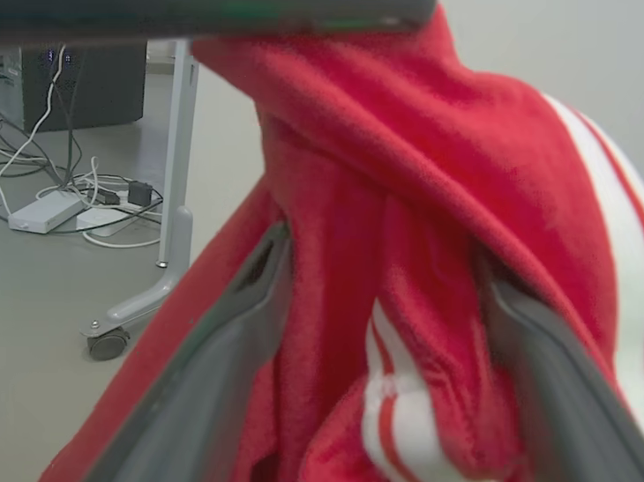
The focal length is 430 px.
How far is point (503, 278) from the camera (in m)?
0.085
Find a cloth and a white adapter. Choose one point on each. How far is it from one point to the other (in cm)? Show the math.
Cloth: pixel (431, 163), depth: about 8.6 cm
White adapter: pixel (56, 207), depth: about 113.6 cm
Gap in the image plane: about 89.7 cm
Depth gap = 113.6 - 8.6 = 105.0 cm
Total distance = sqrt(gap in the image plane^2 + depth gap^2) = sqrt(89.7^2 + 105.0^2) = 138.1 cm
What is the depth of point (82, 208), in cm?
118.6
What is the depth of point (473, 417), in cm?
8.3
